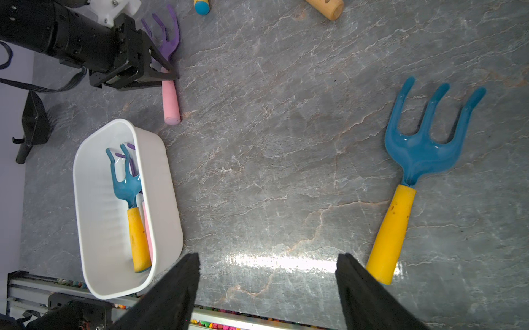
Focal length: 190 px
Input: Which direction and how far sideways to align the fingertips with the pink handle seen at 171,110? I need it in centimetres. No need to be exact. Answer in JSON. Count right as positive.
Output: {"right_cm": -17}
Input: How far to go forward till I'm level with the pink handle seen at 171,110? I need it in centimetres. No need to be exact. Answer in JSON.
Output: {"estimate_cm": 26}
